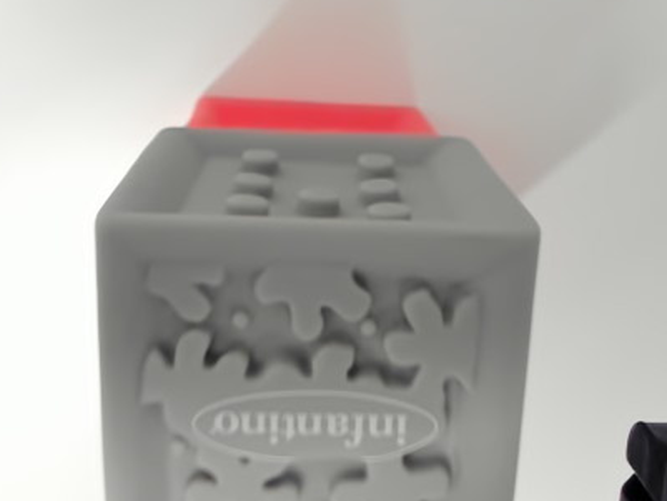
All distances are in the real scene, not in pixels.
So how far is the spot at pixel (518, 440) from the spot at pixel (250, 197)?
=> 4.9 cm
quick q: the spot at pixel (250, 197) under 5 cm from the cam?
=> No
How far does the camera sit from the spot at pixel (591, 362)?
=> 22.9 cm
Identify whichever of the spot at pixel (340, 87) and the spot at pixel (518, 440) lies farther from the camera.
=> The spot at pixel (340, 87)
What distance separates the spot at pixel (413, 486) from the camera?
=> 11.5 cm
